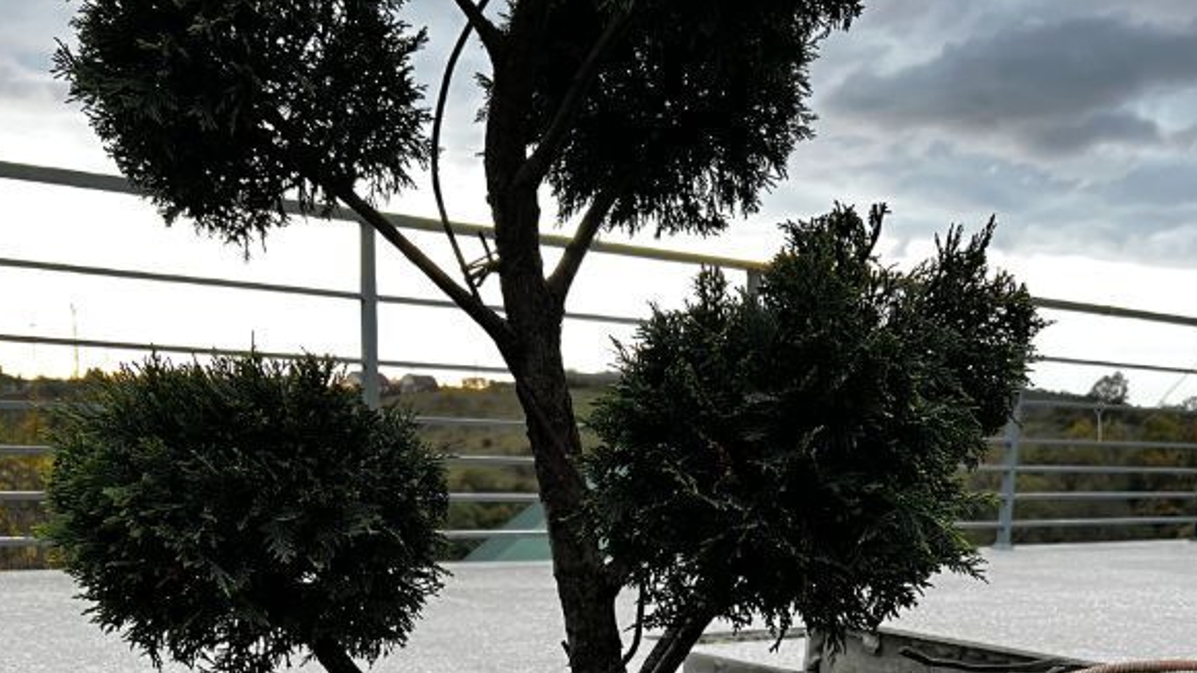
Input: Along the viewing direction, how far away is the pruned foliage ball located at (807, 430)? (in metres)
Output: Maybe 1.38m.
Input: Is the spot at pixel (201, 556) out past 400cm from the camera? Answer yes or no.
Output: No
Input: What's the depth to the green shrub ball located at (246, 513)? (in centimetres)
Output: The camera is 150cm from the green shrub ball located at (246, 513).
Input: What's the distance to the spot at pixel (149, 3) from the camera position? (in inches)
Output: 58in.
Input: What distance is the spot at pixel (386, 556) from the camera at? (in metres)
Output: It's roughly 1.60m from the lens.
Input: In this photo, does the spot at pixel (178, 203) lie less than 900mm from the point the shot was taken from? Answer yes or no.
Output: No
